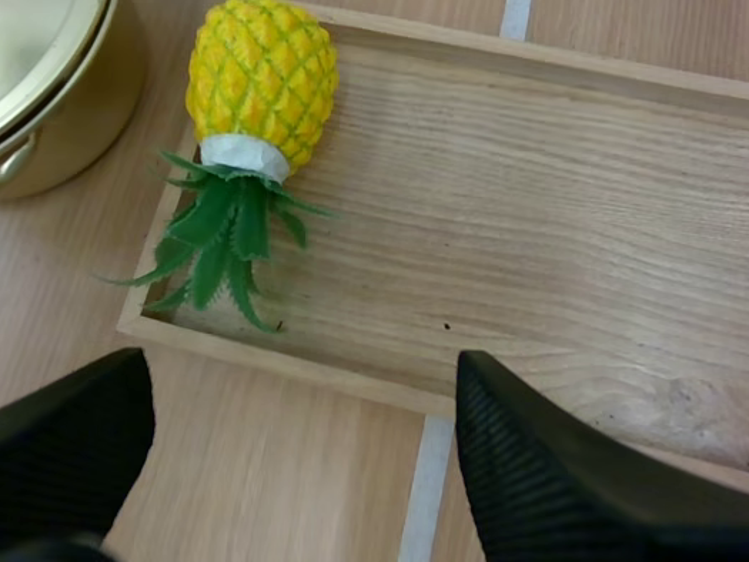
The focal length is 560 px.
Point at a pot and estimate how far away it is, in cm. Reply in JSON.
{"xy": [27, 56], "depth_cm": 19.7}
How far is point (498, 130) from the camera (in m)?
0.244
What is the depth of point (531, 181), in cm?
23.7
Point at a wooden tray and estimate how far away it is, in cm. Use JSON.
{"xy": [592, 220], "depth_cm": 23.2}
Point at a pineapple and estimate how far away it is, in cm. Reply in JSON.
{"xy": [263, 70], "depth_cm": 19.6}
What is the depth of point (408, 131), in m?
0.247
